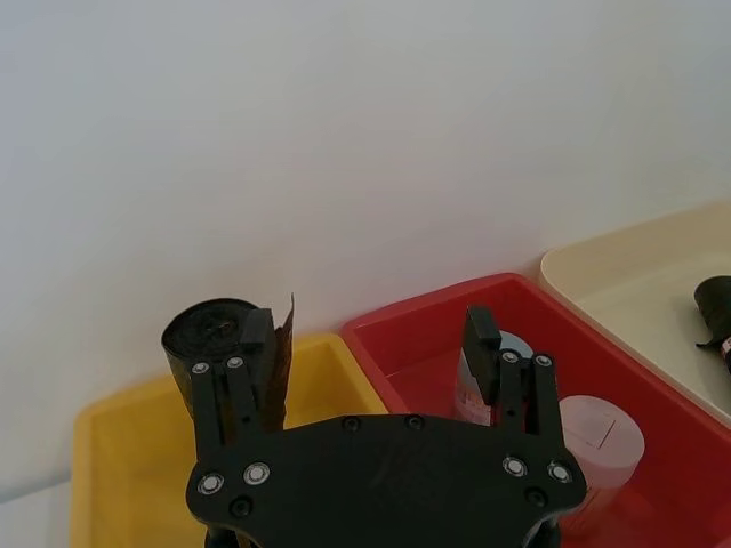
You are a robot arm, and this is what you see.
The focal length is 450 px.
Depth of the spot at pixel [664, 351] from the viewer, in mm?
462 millimetres

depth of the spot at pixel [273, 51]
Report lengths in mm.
247 millimetres

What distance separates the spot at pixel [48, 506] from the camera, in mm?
322 millimetres

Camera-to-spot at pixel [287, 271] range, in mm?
331 millimetres

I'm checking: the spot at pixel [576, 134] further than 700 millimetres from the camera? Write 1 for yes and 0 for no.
0

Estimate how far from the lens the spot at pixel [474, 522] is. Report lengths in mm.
97 millimetres

